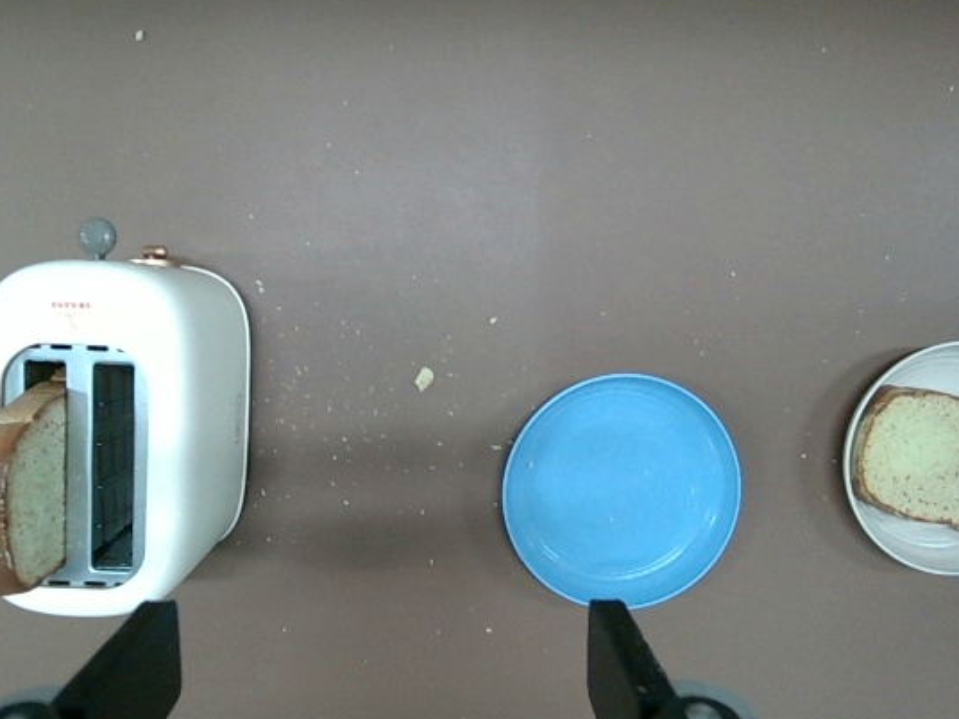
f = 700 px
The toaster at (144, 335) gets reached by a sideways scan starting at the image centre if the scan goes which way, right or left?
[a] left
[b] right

a

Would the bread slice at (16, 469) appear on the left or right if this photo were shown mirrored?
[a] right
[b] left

a

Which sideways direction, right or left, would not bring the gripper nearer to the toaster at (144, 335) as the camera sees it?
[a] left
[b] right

b

